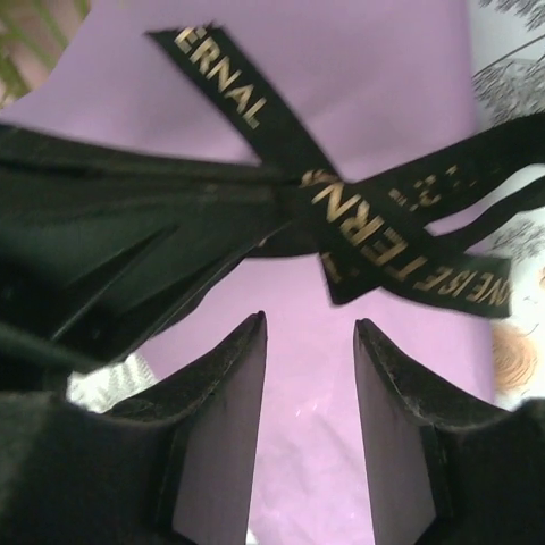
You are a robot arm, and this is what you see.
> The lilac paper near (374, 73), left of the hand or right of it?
right
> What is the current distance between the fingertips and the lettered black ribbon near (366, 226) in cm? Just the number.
4.5
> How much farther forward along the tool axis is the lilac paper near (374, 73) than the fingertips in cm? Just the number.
7.7
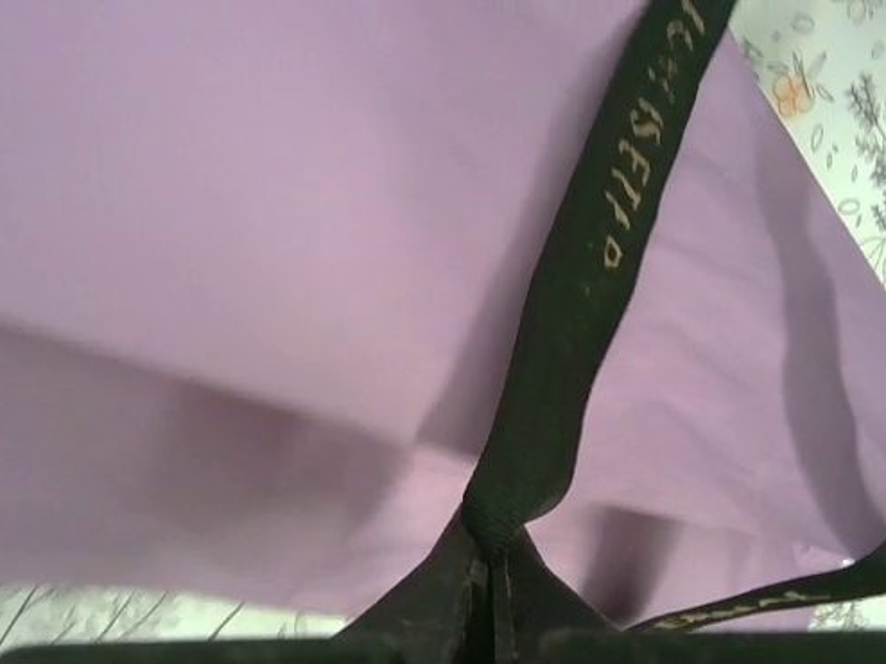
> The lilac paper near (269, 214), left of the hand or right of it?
left
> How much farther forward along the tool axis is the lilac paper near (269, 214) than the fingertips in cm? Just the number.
4.1
